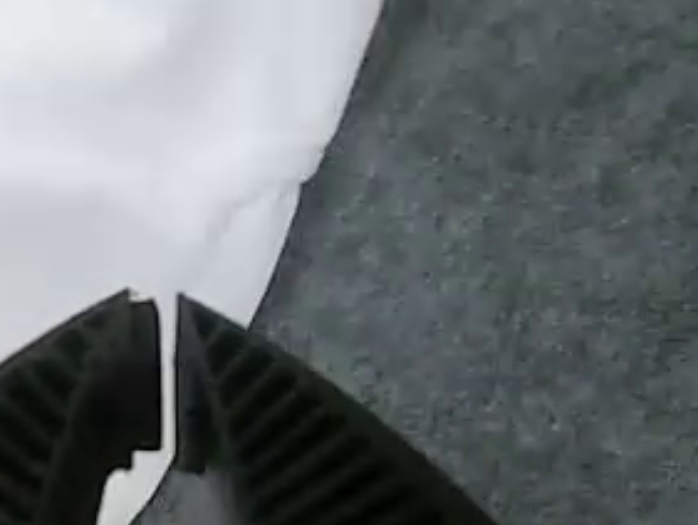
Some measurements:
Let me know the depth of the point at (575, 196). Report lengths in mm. Approximately 231 millimetres
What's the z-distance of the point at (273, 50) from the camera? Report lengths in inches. Approximately 8 inches
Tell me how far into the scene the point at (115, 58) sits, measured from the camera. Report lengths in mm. Approximately 201 millimetres
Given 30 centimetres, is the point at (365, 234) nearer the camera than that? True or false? True
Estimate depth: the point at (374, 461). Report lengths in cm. Approximately 10 centimetres
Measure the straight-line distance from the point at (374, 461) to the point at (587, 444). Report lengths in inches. Approximately 6 inches
